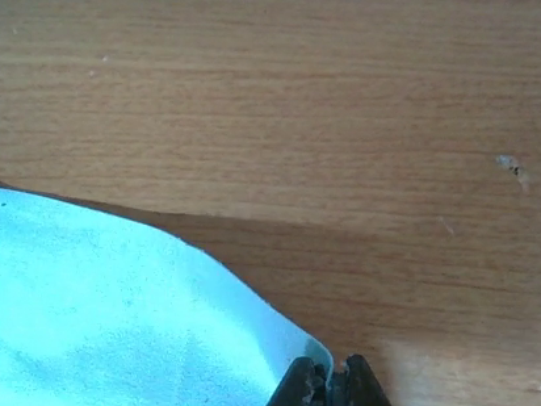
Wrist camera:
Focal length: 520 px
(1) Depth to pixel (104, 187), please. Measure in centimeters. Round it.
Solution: 12
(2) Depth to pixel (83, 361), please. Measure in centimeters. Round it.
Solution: 13
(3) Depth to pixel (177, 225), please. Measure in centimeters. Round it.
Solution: 12
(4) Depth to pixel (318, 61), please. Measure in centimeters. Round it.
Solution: 11
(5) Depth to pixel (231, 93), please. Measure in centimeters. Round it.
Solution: 11
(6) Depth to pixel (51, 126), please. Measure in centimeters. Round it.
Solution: 13
